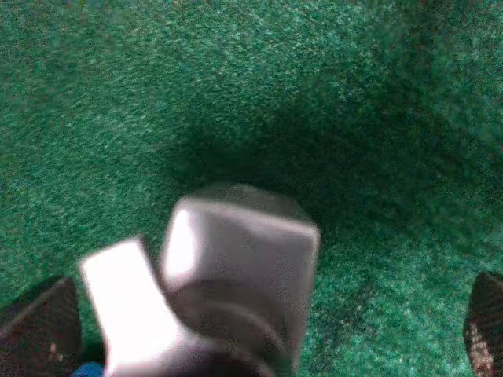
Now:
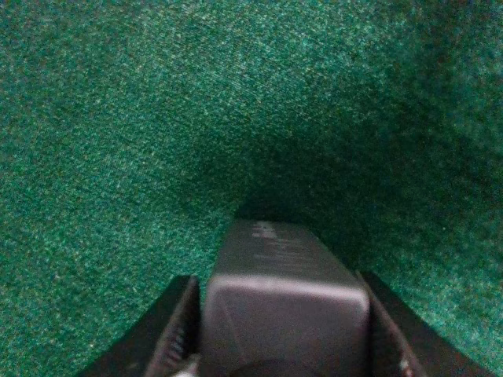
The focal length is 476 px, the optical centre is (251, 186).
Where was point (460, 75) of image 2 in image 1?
[441, 59]
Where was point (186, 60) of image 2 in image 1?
[182, 26]
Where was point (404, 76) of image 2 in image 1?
[388, 57]
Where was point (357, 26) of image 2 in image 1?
[348, 6]
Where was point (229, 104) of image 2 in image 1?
[221, 72]
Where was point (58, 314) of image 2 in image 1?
[39, 270]
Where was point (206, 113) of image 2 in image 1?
[198, 80]
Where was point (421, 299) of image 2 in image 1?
[392, 269]
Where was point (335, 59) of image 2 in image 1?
[326, 36]
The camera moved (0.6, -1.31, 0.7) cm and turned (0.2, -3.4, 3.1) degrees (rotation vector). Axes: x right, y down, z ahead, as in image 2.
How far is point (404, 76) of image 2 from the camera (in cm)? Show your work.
Match in image 1: (388, 57)
Lens distortion: small
With the camera's turn undone = (388, 57) rotated by (-0.2, 3.4, -3.1) degrees = (412, 48)
Disparity in y = 48 − 76 = -28 px
Pixels from centre = 48 − 186 = -138 px
Depth = (focal length × move down − pixels from centre × move ahead) / disparity = (476 × (-1.31) − (-138) × 0.7) / (-28) = (-623.56 − (-96.6)) / (-28) = -526.96 / (-28) = 18.8 cm
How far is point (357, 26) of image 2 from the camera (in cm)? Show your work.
Match in image 1: (348, 6)
Lens distortion: small
With the camera's turn undone = (348, 6) rotated by (-0.2, 3.4, -3.1) degrees = (368, 0)
Disparity in y = 0 − 26 = -26 px
Pixels from centre = 0 − 186 = -186 px
Depth = (focal length × move down − pixels from centre × move ahead) / disparity = (476 × (-1.31) − (-186) × 0.7) / (-26) = (-623.56 − (-130.2)) / (-26) = -493.36 / (-26) = 19.0 cm
